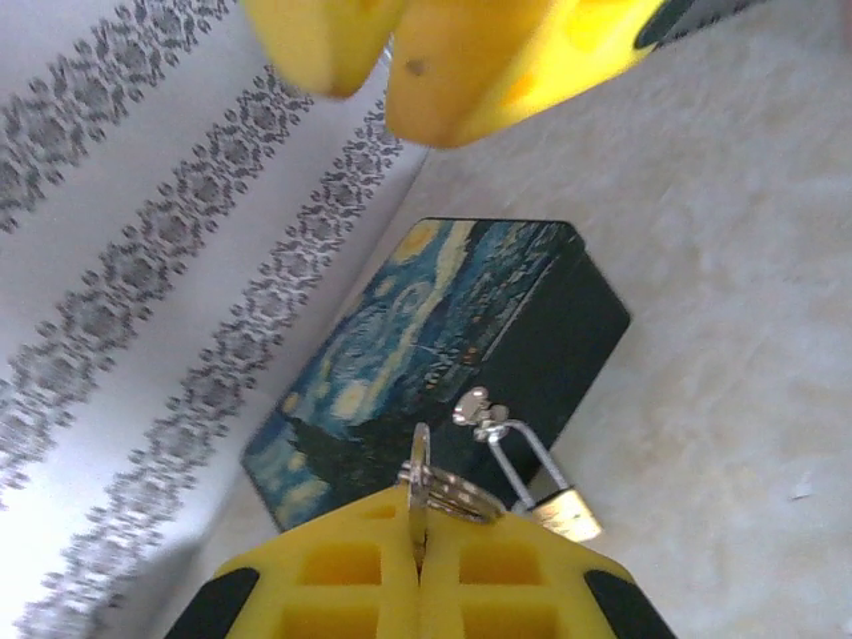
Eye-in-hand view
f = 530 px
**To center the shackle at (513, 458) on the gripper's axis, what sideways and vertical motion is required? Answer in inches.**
2.1 in to the right; 5.1 in down

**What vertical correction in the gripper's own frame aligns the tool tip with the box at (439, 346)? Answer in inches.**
3.0 in down

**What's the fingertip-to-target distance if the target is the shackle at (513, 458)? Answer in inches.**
8.6 in

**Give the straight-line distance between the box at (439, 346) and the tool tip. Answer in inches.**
8.6 in

